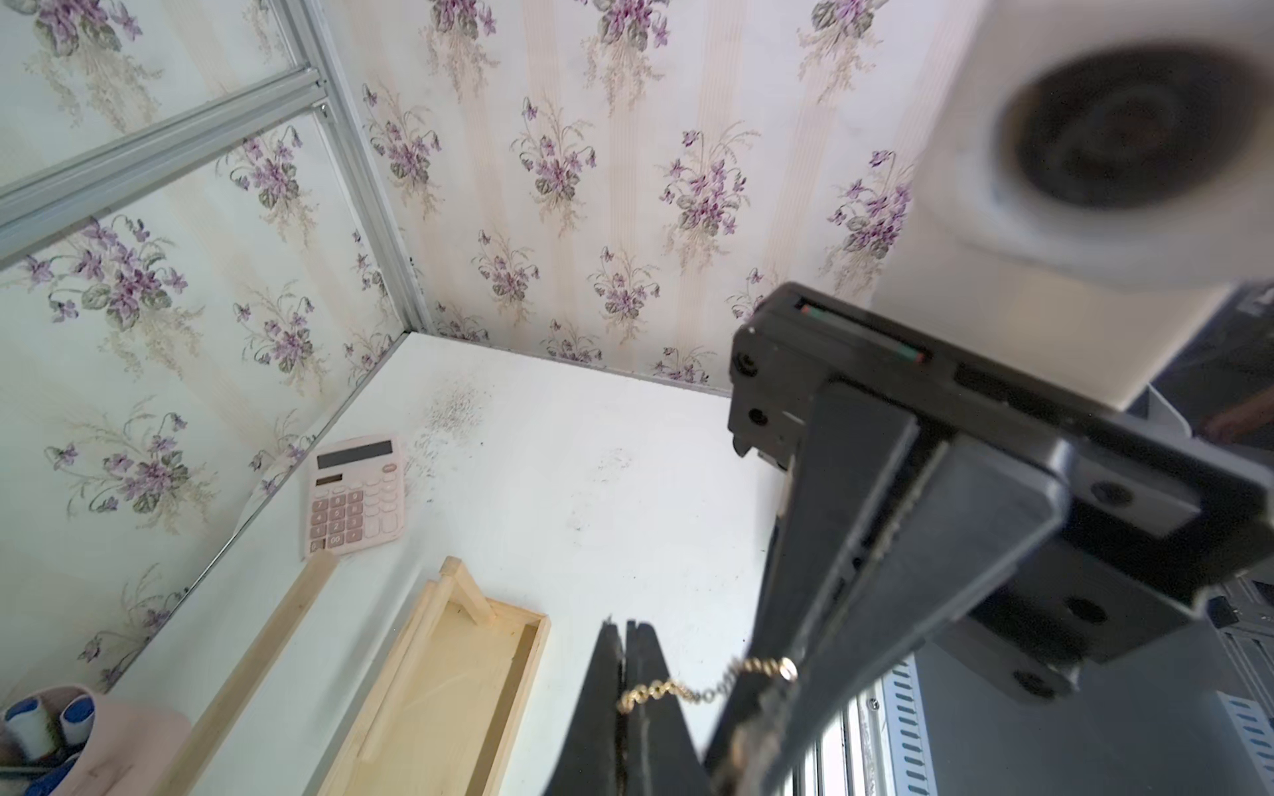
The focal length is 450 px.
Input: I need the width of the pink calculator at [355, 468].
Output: That'd be about 12.2cm.
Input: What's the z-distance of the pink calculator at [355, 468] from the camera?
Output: Around 62.0cm.
